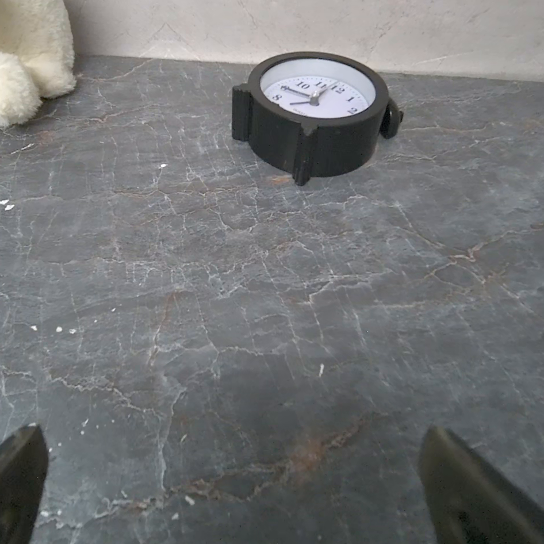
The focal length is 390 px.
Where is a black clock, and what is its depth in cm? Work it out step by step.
Position in the image: (314, 108)
Opposite edges: (263, 61), (362, 165)
Span in the image = sqrt((362 - 263)^2 + (165 - 61)^2) = 144 px
Actual span: about 10.8 cm
Depth = focal length * actual span / span in the image = 390 * 10.8 / 144 = 29.2 cm
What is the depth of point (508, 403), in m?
0.18
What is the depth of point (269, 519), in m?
0.15
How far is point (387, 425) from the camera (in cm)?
17.5
